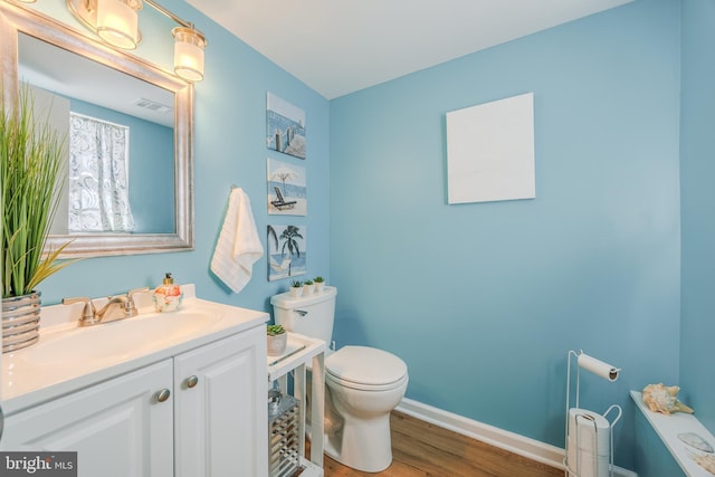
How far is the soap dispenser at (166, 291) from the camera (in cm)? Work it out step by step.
Endpoints: (167, 272), (167, 312)
Actual size ≈ 15.2 cm
Apparent size = 312 − 272 = 40 px
Focal length ≈ 290 px
Distance from the camera = focal length × actual size ÷ apparent size = 290 × 15.2 ÷ 40 = 110.2 cm
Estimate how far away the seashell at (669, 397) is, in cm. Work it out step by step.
Endpoints: (642, 392), (693, 412)
Actual size ≈ 22.8 cm
Apparent size = √((693 − 642)² + (412 − 392)²) = 55 px
Distance from the camera = focal length × actual size ÷ apparent size = 290 × 22.8 ÷ 55 = 120.2 cm
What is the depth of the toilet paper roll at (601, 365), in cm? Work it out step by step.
Endpoints: (577, 358), (618, 376)
Actual size ≈ 19.2 cm
Apparent size = √((618 − 577)² + (376 − 358)²) = 45 px
Distance from the camera = focal length × actual size ÷ apparent size = 290 × 19.2 ÷ 45 = 123.7 cm
